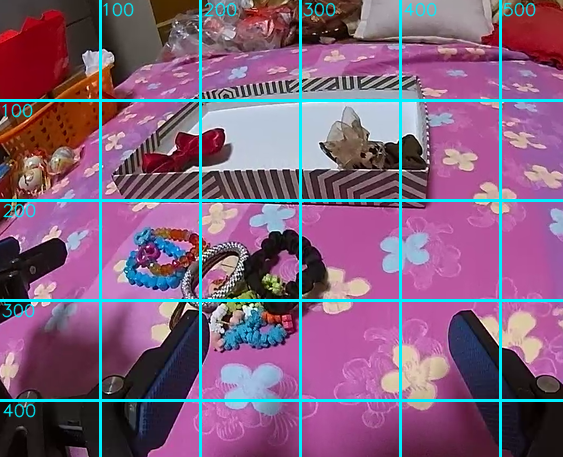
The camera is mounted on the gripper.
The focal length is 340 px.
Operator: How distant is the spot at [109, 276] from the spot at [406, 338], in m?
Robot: 0.252
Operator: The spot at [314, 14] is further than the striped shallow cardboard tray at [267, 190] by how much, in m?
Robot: 0.569
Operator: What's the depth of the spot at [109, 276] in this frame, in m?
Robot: 0.278
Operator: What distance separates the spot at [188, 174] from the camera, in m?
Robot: 0.300
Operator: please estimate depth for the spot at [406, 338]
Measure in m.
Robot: 0.178
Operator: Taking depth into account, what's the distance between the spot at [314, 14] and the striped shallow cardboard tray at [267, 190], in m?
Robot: 0.841
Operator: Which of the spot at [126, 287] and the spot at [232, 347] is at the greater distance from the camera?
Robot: spot at [126, 287]
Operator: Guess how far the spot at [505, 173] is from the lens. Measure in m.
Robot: 0.260
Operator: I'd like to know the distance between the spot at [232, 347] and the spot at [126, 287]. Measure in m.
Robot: 0.123
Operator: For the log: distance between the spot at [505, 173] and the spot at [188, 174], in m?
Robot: 0.298
